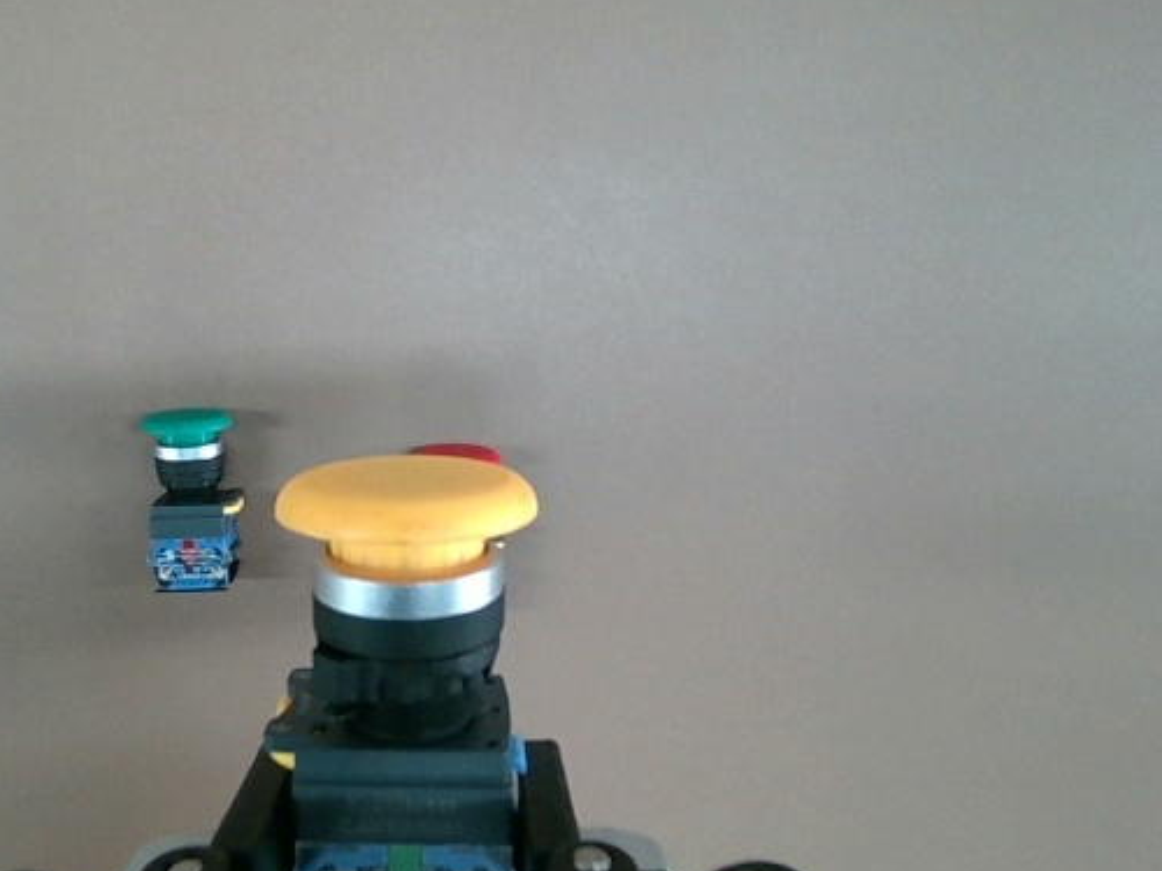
Q1. If a spotlight sweeping sideways lit the yellow button located at <393, 514> first and then the green-capped button located at <175, 426>, which way was it moving, left or right?
A1. left

Q2. Where, right or left, would the yellow button located at <393, 514> be in a left-right mirrored copy of the picture?
A2. right

Q3. If I tell someone to run a cable straight from the camera to one object, which needs less cable, the yellow button located at <393, 514> or the green-capped button located at <175, 426>?
A3. the yellow button

Q4. If you covered the half of the photo that does show the green-capped button located at <175, 426>, which half would stay visible, left or right?
A4. right

